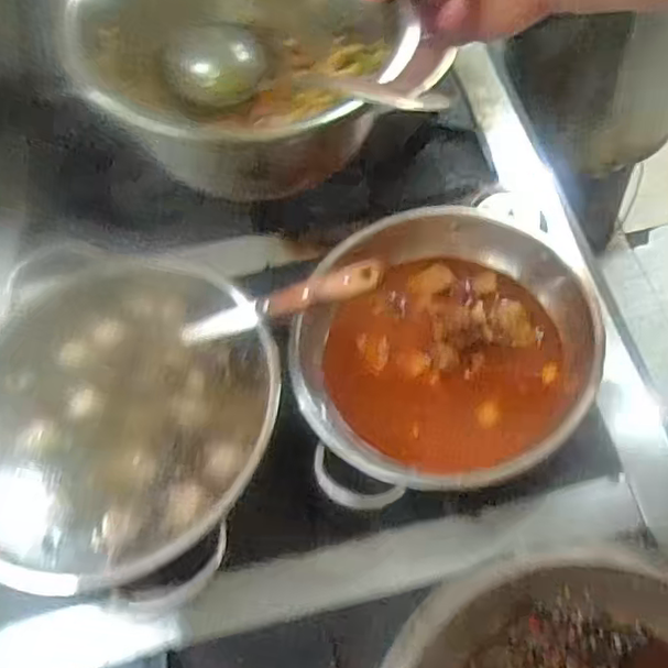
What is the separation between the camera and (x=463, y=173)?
78.9 cm

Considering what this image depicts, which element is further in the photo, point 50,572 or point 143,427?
point 143,427

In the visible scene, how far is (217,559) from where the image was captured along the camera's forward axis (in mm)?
536

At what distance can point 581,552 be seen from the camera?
1.614 feet

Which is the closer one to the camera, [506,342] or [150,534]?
[150,534]

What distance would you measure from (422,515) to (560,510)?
0.12 m

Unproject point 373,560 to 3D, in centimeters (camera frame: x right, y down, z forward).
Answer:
(3.4, 18.8, 59.2)

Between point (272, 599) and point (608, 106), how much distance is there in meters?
0.91

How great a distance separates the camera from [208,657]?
1.934 feet

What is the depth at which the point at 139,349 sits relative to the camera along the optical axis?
665mm

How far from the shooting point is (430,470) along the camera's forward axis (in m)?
0.56

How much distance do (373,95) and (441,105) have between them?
1.89 inches

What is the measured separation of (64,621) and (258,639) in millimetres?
166

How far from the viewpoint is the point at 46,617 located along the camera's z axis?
623mm

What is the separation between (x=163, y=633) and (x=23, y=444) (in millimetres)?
200

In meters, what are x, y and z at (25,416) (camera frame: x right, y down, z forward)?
(-0.272, 0.072, 0.649)

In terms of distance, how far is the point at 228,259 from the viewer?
76.5 centimetres

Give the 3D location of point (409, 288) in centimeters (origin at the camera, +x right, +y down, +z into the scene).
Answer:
(7.7, -4.6, 68.7)

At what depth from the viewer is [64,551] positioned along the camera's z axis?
1.871ft
